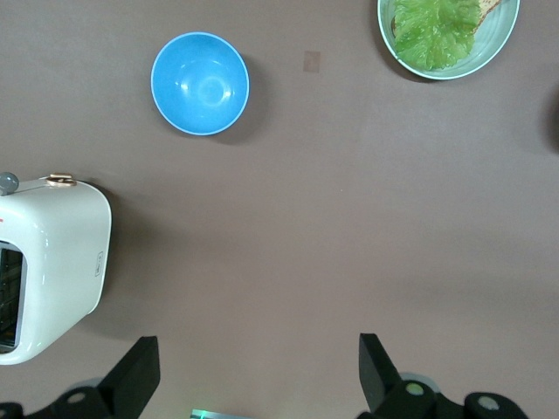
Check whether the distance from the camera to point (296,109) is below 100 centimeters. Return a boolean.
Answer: true
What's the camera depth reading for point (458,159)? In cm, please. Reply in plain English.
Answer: About 53.5 centimeters from the camera.
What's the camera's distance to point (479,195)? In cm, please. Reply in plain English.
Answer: I'd say 54.7 centimeters.
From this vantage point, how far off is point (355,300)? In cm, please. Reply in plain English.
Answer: 58.5 centimeters or so.
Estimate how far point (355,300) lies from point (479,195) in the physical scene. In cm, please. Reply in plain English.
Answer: 26.7 centimeters or so.
